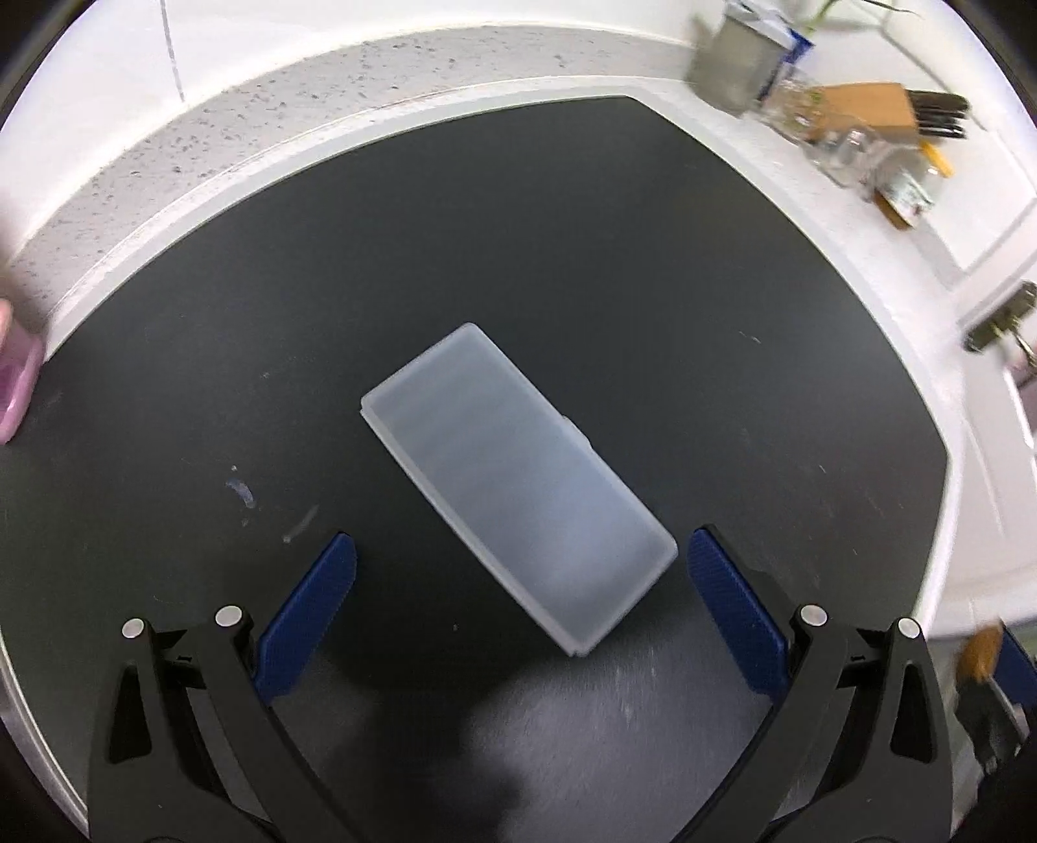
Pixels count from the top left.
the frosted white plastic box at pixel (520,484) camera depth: 12.2 cm
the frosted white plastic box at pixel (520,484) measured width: 5.1 cm
